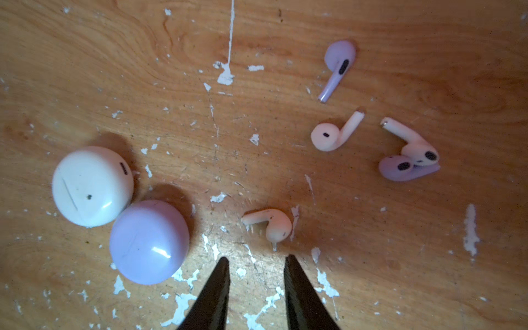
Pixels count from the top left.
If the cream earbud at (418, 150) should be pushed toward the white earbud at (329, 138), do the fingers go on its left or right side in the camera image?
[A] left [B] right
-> B
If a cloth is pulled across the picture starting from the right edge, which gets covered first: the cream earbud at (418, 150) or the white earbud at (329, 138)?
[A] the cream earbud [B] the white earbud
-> A
